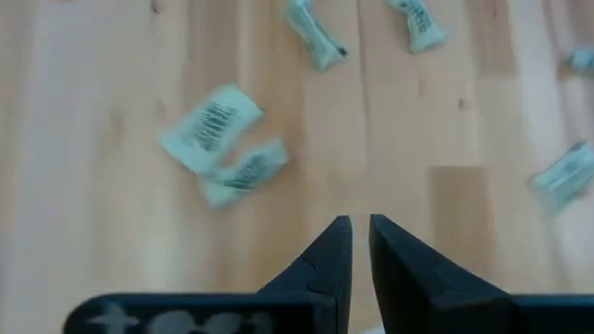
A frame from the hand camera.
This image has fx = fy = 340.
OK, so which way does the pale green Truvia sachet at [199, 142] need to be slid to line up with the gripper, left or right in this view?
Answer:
Right
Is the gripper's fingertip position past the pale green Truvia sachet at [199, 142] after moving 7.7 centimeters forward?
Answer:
No
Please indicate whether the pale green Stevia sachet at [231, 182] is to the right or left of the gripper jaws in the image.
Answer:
Left
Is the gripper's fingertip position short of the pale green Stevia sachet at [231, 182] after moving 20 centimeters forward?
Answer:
No
